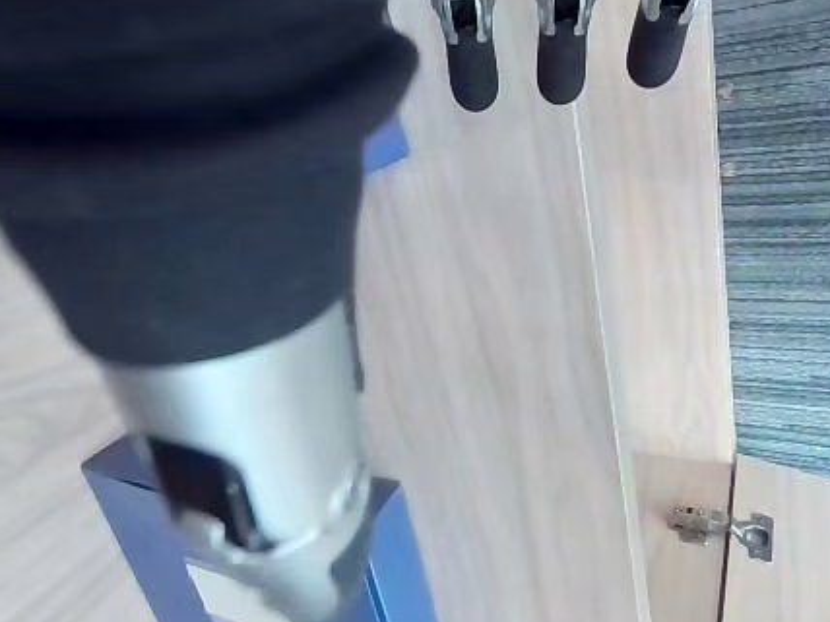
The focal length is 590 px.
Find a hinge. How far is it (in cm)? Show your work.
Position in the image: (699, 526)
Endpoints: (672, 528), (772, 538)
Span in pixels = √((772 − 672)² + (538 − 528)²) = 100 px
Actual span ≈ 9.7 cm
Depth = focal length × actual span ÷ span in pixels = 590 × 9.7 ÷ 100 = 57.2 cm
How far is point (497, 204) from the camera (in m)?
0.221
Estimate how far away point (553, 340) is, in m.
0.234
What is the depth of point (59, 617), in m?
0.366
